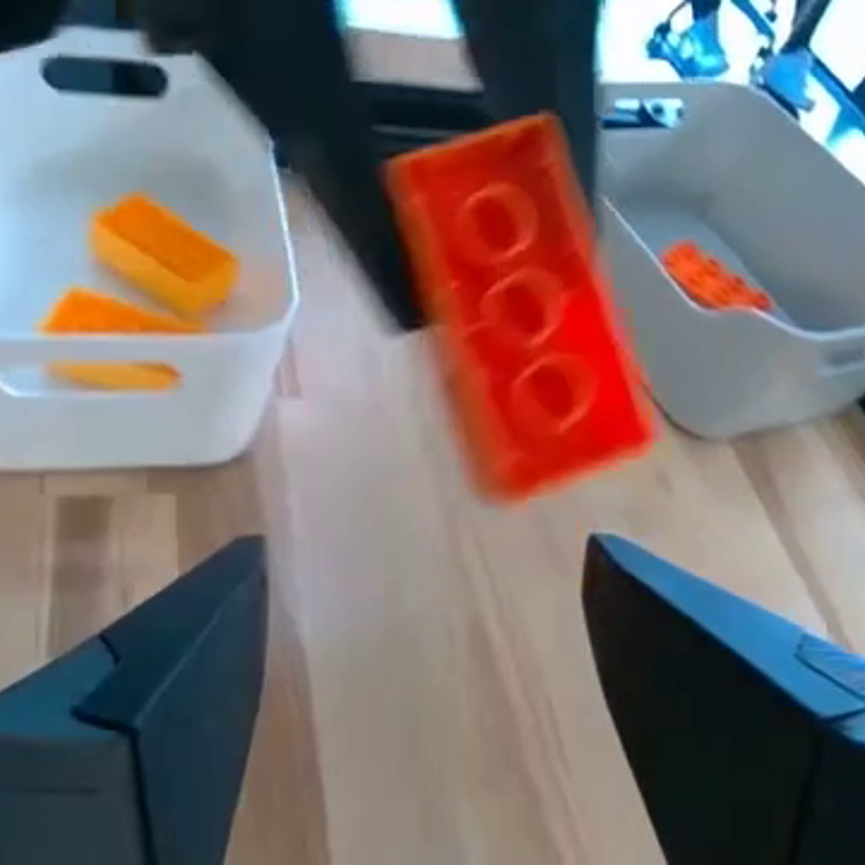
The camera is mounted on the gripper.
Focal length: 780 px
Only counting the approach direction, the small orange block at (x=157, y=251) is forward of the fingertip plane by 27.5 cm.
Relative to my fingers, the small orange block at (x=157, y=251) is on my left.
